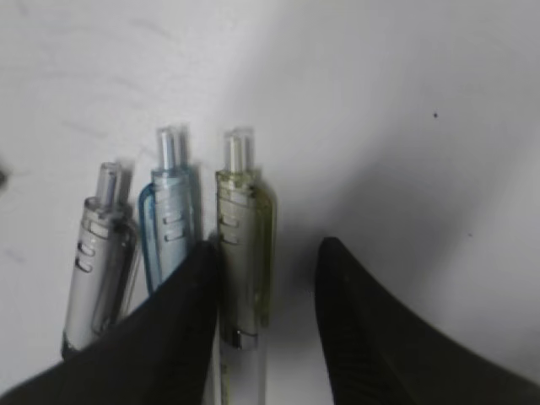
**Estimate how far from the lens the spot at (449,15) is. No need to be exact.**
9 cm

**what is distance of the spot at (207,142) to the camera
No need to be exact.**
10 cm

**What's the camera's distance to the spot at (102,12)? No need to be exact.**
9 cm

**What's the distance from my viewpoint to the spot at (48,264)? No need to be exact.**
11 cm

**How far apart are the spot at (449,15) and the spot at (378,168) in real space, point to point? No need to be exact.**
4 cm

